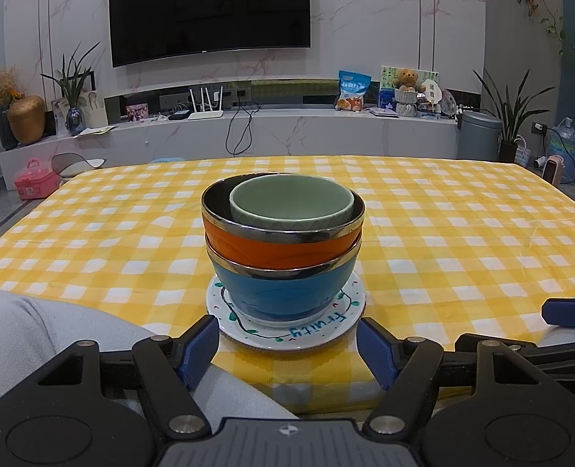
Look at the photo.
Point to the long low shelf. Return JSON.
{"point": [286, 121]}
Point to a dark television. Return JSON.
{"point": [211, 2]}
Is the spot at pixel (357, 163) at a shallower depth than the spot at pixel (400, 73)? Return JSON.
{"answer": true}
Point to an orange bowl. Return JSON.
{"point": [281, 249]}
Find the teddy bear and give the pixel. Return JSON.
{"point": [406, 78]}
